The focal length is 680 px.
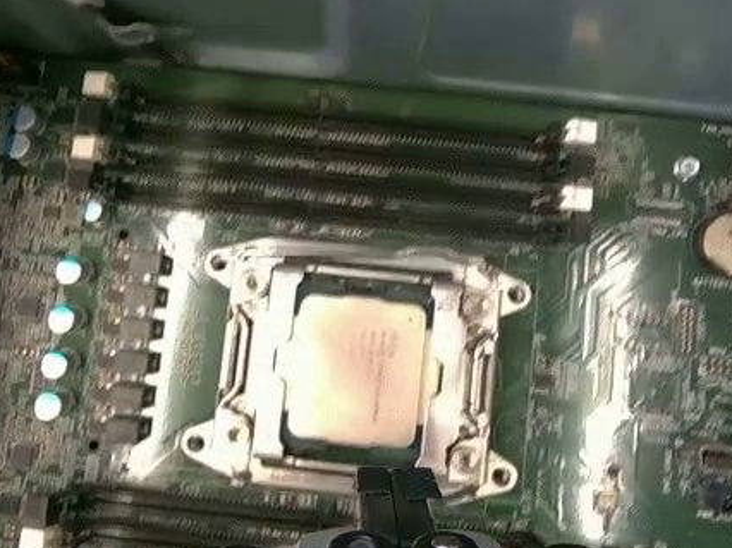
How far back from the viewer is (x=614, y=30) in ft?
0.566

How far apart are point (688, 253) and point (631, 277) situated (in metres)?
0.020

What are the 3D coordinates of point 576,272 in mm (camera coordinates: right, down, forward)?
(68, -1, 221)

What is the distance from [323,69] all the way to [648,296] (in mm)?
128

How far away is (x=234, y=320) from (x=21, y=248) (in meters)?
0.075

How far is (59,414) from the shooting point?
0.208m

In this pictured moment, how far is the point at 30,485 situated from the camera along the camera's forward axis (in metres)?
0.214

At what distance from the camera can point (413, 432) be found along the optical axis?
0.685ft

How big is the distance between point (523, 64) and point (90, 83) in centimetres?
13.2

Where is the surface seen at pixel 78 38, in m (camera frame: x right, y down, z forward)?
(-0.092, -0.075, 0.211)

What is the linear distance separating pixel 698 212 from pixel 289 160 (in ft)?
0.442

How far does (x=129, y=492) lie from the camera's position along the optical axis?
212 mm

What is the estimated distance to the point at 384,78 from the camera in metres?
0.220

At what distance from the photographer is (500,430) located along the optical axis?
0.713 ft

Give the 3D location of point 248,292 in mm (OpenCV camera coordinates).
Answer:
(-37, 6, 213)

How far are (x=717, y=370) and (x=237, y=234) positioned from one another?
0.523 feet

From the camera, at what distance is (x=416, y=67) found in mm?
211

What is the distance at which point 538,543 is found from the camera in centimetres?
21.0
